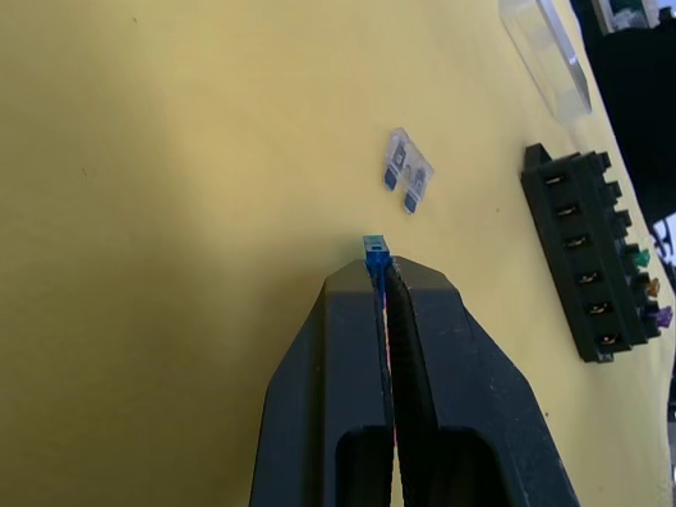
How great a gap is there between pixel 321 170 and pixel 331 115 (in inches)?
0.65

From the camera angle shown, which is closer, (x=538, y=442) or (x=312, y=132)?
(x=538, y=442)

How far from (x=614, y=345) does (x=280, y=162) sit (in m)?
0.203

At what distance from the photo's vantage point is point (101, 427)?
6.9 centimetres

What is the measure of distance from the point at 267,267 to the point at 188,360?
0.93 inches

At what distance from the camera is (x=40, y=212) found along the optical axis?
2.69 inches

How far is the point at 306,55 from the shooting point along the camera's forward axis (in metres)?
0.119

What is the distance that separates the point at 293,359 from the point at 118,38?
2.36 inches

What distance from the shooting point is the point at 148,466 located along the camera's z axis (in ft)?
0.236

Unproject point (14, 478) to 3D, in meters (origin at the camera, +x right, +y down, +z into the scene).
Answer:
(-0.040, 0.028, 0.062)

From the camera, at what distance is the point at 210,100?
0.306ft

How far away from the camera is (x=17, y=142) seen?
0.068m

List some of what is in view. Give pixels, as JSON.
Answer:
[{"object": "clear cover", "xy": [546, 38]}]

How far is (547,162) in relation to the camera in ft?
0.815

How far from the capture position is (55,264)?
0.069m

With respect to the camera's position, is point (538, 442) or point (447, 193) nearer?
point (538, 442)

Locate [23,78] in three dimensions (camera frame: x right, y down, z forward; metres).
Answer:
(-0.045, -0.025, 0.070)

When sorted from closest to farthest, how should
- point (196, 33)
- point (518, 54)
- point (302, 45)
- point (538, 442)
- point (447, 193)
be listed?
point (538, 442) → point (196, 33) → point (302, 45) → point (447, 193) → point (518, 54)
